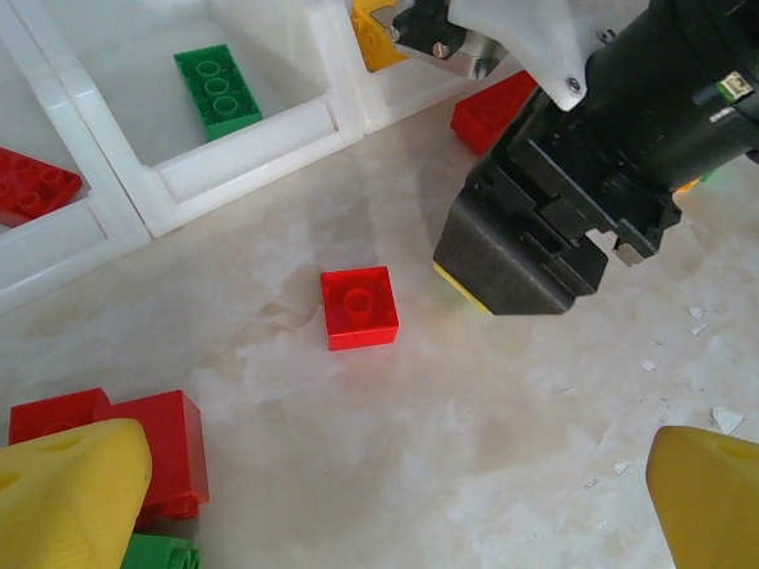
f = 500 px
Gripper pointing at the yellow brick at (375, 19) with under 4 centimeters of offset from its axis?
No
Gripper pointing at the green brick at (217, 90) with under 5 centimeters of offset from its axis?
No
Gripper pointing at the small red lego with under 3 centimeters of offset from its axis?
No
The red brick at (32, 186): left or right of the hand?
The side of the gripper that the red brick at (32, 186) is on is the left.
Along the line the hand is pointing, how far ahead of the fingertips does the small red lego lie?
The forward distance from the fingertips along the approach axis to the small red lego is 12.8 centimeters.
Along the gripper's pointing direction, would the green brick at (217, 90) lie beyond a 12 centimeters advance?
Yes
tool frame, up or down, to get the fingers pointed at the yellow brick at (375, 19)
To aim directly at the yellow brick at (375, 19), the end effector must shift, in its own frame, up.
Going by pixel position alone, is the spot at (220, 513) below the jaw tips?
Yes.
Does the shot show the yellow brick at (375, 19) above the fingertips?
Yes.
